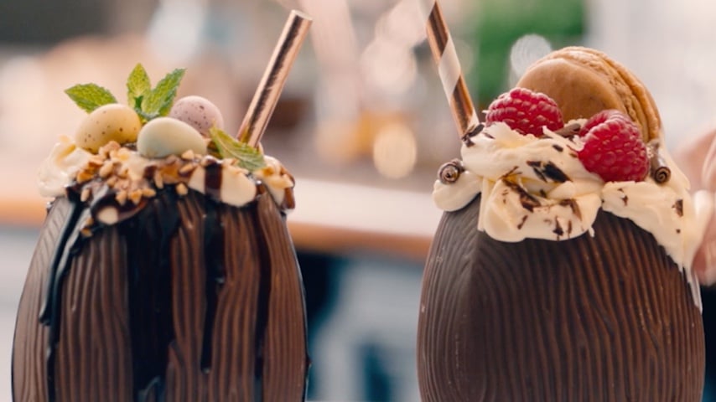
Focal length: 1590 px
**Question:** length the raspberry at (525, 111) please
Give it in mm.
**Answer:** 23 mm

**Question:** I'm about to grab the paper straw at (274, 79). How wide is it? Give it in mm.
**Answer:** 7 mm

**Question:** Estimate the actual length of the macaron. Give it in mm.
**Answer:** 44 mm

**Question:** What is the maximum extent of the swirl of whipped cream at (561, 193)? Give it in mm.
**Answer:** 81 mm

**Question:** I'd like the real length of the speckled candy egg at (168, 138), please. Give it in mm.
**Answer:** 21 mm

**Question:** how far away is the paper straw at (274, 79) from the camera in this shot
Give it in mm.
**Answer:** 517 mm

